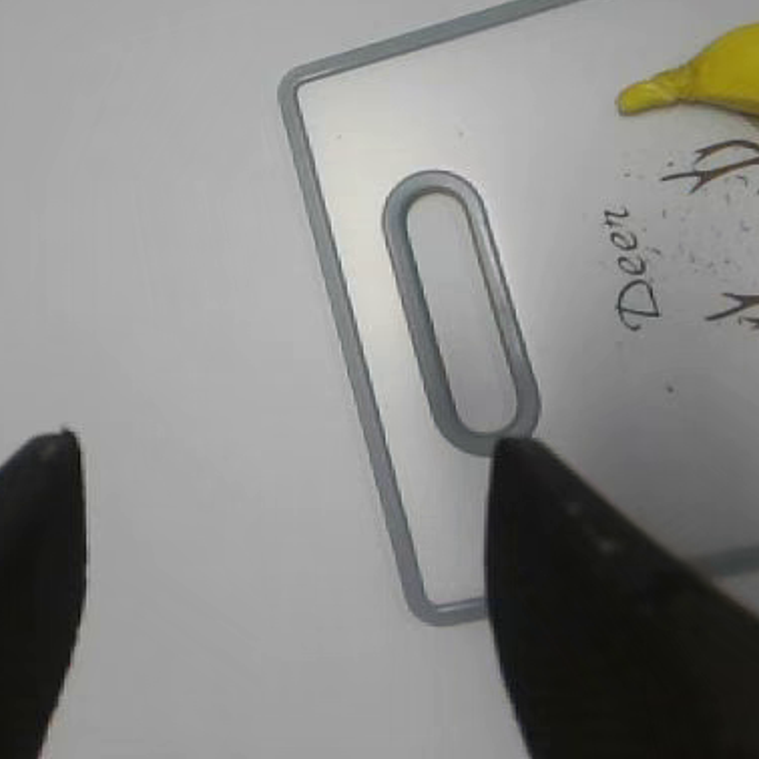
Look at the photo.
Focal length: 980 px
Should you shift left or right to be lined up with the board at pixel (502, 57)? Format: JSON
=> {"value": "right"}
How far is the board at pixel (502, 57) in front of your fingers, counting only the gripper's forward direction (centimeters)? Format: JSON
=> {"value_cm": 28.2}
